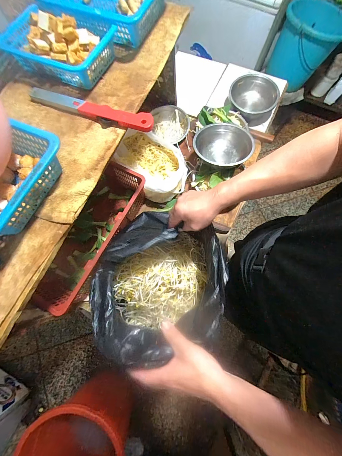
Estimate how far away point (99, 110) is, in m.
0.392
